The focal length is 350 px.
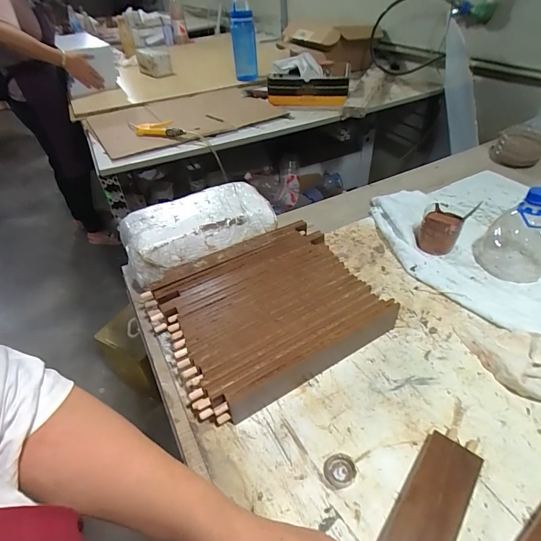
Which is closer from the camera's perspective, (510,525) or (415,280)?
(510,525)

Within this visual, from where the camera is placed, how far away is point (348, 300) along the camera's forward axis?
475 millimetres

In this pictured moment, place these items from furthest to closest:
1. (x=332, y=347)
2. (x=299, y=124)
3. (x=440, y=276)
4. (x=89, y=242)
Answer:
1. (x=89, y=242)
2. (x=299, y=124)
3. (x=440, y=276)
4. (x=332, y=347)

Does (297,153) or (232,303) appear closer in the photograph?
(232,303)

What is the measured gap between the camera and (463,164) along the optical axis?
0.882 metres

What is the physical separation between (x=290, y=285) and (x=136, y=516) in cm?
31.8

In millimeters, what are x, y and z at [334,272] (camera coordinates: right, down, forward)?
(95, 2, 524)

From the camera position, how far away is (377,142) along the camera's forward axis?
5.711ft

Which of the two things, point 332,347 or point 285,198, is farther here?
point 285,198

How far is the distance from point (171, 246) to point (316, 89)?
980 millimetres

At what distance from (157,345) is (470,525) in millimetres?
417

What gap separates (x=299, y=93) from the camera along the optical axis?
128.1 centimetres

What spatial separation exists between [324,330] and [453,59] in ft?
4.719

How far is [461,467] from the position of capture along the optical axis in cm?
34.8

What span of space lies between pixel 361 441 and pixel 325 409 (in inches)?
2.03

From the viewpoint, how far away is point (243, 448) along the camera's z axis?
39.0 centimetres

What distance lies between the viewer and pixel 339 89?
1.238 meters

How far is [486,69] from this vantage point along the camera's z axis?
0.973 metres

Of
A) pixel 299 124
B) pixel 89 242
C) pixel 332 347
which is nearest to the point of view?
pixel 332 347

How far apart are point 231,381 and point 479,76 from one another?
1.088 meters

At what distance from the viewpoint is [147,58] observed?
86.72 inches

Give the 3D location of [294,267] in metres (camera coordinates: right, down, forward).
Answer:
(0.036, -0.005, 0.532)

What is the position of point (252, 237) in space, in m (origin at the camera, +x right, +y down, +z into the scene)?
(-0.030, -0.056, 0.600)
